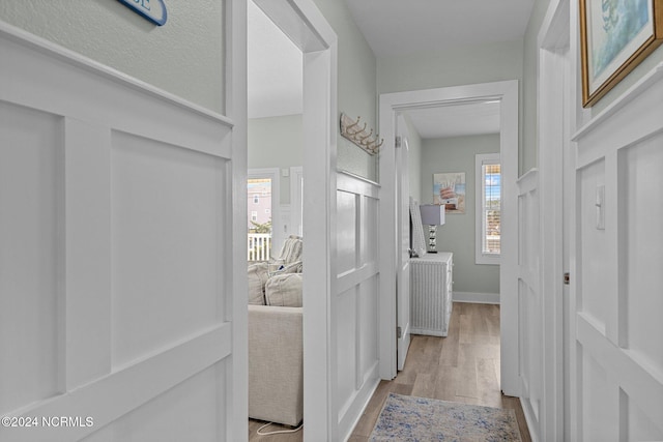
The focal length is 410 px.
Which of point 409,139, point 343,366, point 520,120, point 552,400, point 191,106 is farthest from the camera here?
point 409,139

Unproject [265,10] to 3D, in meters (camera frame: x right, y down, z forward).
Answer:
(-0.26, -0.84, 1.62)

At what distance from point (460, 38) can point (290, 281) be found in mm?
1997

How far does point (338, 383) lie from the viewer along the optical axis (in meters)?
2.16

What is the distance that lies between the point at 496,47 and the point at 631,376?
97.9 inches

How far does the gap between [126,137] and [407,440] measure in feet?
6.88

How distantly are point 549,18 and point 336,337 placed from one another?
1798 mm

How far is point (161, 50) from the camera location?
2.89 ft

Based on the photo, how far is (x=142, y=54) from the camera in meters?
0.83

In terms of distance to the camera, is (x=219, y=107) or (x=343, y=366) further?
(x=343, y=366)

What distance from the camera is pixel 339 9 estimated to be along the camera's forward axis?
7.32 feet

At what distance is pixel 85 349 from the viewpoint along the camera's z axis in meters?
0.69

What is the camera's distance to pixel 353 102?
246 cm

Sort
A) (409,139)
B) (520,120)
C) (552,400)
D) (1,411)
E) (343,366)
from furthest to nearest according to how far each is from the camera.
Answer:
(409,139), (520,120), (343,366), (552,400), (1,411)

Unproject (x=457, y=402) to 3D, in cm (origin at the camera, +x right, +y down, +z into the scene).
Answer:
(83, 119, 266)

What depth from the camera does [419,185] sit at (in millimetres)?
6059

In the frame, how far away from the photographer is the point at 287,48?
3311 mm

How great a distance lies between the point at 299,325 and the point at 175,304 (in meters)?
1.45

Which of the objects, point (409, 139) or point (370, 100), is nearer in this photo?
point (370, 100)

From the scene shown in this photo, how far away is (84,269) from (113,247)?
75 mm

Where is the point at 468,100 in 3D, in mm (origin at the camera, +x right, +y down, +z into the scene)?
(976, -854, 2881)

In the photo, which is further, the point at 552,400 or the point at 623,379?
the point at 552,400

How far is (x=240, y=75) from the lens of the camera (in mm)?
1161
